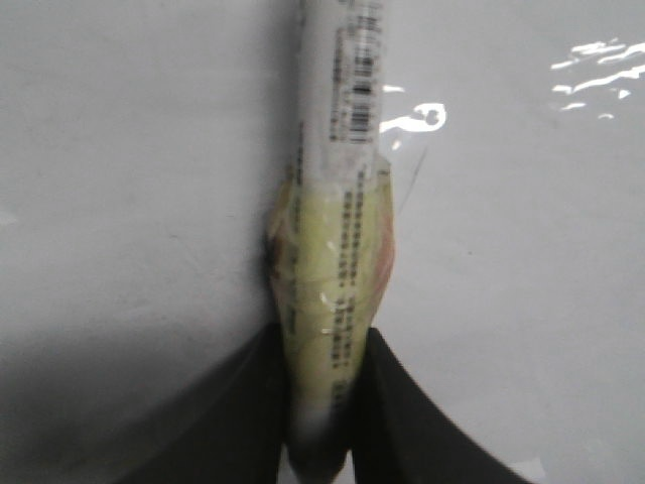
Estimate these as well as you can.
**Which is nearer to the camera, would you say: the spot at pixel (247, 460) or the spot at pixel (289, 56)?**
Measured from the camera, the closer of the spot at pixel (247, 460) and the spot at pixel (289, 56) is the spot at pixel (247, 460).

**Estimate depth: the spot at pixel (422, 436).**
In this image, the depth of the spot at pixel (422, 436) is roughly 73 mm.

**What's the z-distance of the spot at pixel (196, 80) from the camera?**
The range from the camera to the spot at pixel (196, 80) is 106 mm.

